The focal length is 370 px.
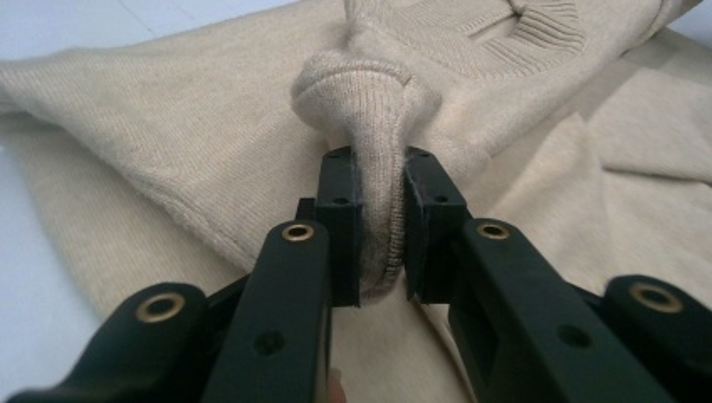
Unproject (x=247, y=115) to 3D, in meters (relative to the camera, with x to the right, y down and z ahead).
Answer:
(-0.054, -0.043, 0.181)

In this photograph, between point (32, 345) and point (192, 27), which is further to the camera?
point (192, 27)

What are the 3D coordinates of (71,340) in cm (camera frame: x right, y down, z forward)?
(-9.7, 4.7, 12.2)

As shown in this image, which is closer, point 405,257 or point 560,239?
point 405,257

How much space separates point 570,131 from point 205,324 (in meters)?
0.216

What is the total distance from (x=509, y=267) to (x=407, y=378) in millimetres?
77

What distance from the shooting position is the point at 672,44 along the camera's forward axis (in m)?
0.309

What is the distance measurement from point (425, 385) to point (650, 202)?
15.6cm

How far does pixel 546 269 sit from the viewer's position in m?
0.066

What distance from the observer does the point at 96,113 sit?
0.148 m

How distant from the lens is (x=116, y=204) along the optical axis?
151mm

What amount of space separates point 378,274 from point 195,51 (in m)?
0.187

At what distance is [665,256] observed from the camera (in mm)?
168

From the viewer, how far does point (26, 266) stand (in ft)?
0.445

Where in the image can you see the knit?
(382, 180)

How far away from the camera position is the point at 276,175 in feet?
0.497

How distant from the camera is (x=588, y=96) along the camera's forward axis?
234mm
